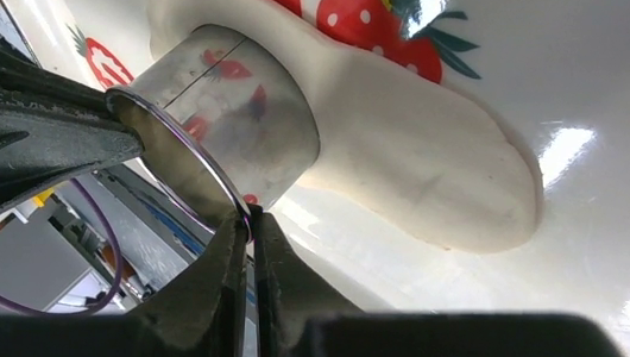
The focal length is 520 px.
which one closer to camera, point (172, 301) or point (73, 118)? point (172, 301)
Does point (534, 5) sit beyond the 4 cm mark from the camera? Yes.
Which would the camera see as farther away: point (619, 289) or point (567, 81)? point (619, 289)
How far is point (157, 180) to point (73, 118)? Answer in cm. Leave out the unit. 3.6
What is the distance between the camera and point (520, 8)? Answer in cm. Leave out the unit. 8.7
Is point (157, 180) less than 8 cm from the camera? No.
